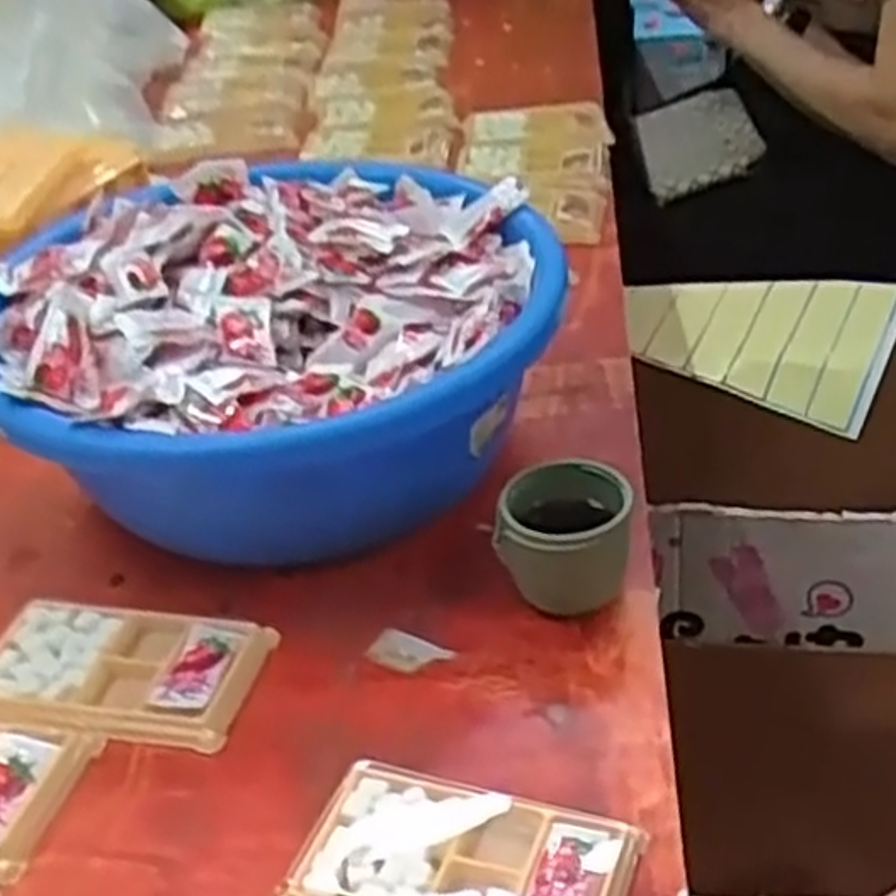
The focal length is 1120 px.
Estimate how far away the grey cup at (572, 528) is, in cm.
58.1
